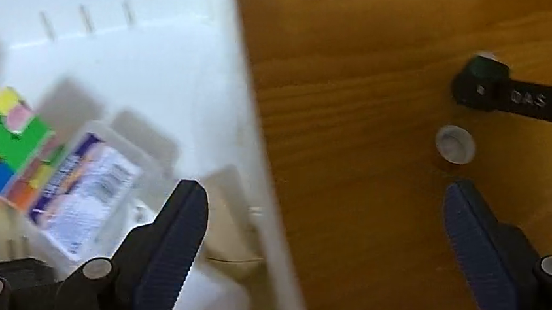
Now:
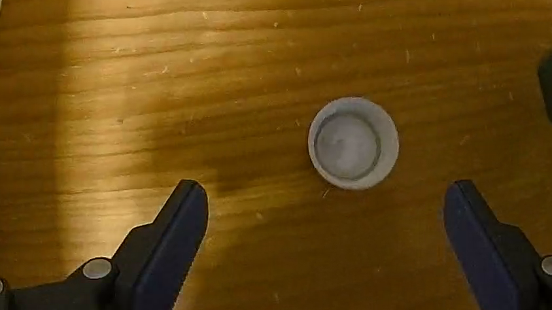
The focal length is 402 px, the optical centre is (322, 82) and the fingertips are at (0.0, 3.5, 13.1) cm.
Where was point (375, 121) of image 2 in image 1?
[460, 139]
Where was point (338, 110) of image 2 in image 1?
[445, 134]
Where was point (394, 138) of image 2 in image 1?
[471, 145]
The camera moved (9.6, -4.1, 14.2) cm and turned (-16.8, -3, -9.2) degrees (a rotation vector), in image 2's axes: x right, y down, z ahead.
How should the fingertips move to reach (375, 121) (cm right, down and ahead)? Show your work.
Match in image 1: (460, 139)
Lens distortion: too large to triangulate
Estimated depth ≈ 14.2 cm
Right of the camera = (x - centre x) * depth / focal length = (375 - 322) * 14.2 / 402 = 1.9 cm
Down from the camera = (y - centre y) * depth / focal length = (121 - 82) * 14.2 / 402 = 1.4 cm
From the fingertips = (right, down, depth) - fingertips = (1.9, 1.4, 14.2) - (0.0, 3.5, 13.1) = (1.9, -2.1, 1.1) cm
Between the fingers? no
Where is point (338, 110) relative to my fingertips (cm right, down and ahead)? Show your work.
Match in image 1: (445, 134)
Lens distortion: small
Without the rotation = (445, 134) rotated by (16.8, 3, 9.2) degrees = (468, 37)
Shift in x = 468 - 338 = 130 px
Pixels from centre = 468 - 322 = 146 px
Depth = (focal length * move right - pixels from centre * move ahead) / shift = (402 * 9.6 - 146 * 14.2) / 130 = (3859.2 - 2073.2) / 130 = 1786 / 130 = 13.7 cm
Right of the camera = (x - centre x) * depth / focal length = (338 - 322) * 13.7 / 402 = 0.5 cm
Down from the camera = (y - centre y) * depth / focal length = (110 - 82) * 13.7 / 402 = 1.0 cm
From the fingertips = (right, down, depth) - fingertips = (0.5, 1.0, 13.7) - (0.0, 3.5, 13.1) = (0.5, -2.5, 0.6) cm
Between the fingers? no
